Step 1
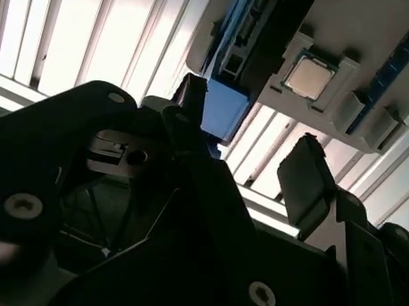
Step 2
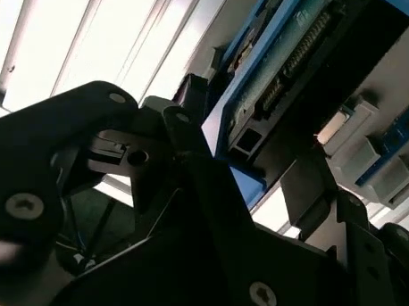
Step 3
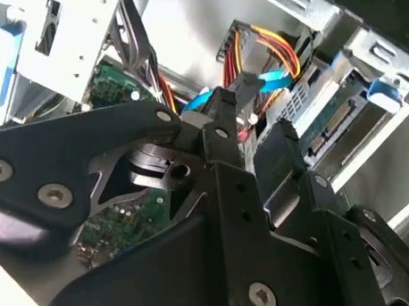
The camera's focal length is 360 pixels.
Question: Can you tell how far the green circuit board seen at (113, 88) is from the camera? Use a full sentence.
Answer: The range from the camera to the green circuit board seen at (113, 88) is 34.1 cm.

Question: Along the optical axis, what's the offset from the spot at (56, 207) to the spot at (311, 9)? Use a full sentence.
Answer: The additional distance from the camera to the spot at (311, 9), beyond the spot at (56, 207), is 7.8 cm.

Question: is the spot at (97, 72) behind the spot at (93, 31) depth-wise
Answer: Yes

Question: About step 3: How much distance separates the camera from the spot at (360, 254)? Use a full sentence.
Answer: The camera depth at the spot at (360, 254) is 8.7 cm.

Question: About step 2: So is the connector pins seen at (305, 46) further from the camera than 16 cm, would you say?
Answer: No

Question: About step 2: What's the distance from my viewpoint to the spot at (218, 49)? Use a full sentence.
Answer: The estimated depth of the spot at (218, 49) from the camera is 25.2 cm.

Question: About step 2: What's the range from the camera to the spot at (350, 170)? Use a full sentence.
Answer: The camera depth at the spot at (350, 170) is 27.8 cm.

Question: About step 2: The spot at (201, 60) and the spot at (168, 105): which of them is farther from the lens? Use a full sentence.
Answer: Depth comparison of the spot at (201, 60) and the spot at (168, 105): the farther is the spot at (201, 60).

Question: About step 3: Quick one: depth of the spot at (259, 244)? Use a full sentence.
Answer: The range from the camera to the spot at (259, 244) is 7.5 cm.

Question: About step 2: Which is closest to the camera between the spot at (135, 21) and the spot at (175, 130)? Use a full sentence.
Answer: Looking at the spot at (135, 21) and the spot at (175, 130), the camera sits closer to the spot at (175, 130).

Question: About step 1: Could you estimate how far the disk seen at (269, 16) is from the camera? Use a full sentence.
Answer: The z-distance from the camera to the disk seen at (269, 16) is 14.7 cm.

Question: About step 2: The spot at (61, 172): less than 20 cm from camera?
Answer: Yes

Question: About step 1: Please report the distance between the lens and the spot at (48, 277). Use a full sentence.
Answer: Looking through the camera, the spot at (48, 277) is about 6.5 cm away.

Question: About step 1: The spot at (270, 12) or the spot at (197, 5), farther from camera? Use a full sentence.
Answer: Between the spot at (270, 12) and the spot at (197, 5), the one lying at greater depth is the spot at (197, 5).

